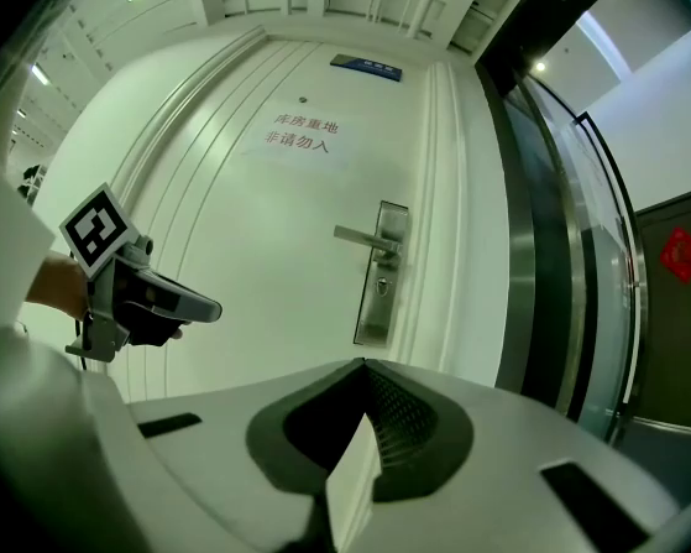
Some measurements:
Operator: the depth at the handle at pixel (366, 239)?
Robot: about 13.1 in
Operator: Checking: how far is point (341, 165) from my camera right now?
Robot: about 16.6 in
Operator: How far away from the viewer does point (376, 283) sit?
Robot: about 15.2 in
